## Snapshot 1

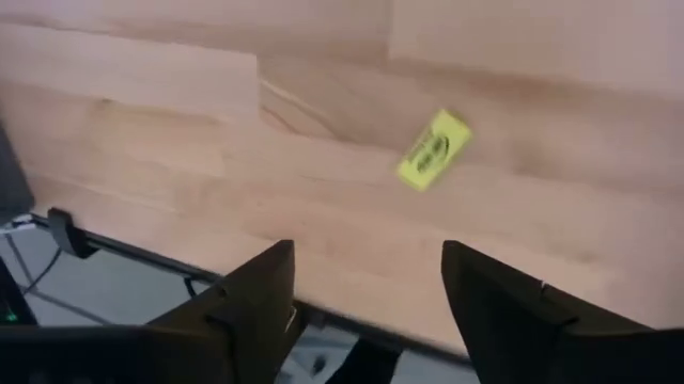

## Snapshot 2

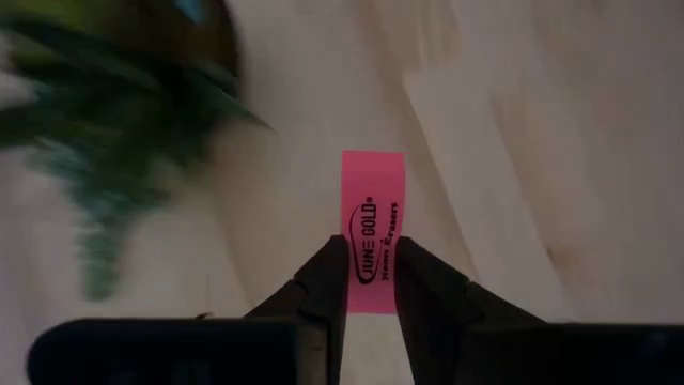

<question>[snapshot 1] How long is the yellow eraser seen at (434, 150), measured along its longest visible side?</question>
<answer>1.9 inches.</answer>
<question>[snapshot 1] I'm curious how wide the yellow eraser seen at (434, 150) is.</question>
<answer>0.9 inches.</answer>
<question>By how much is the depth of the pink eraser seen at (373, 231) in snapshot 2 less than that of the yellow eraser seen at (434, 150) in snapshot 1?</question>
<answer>3.5 inches.</answer>
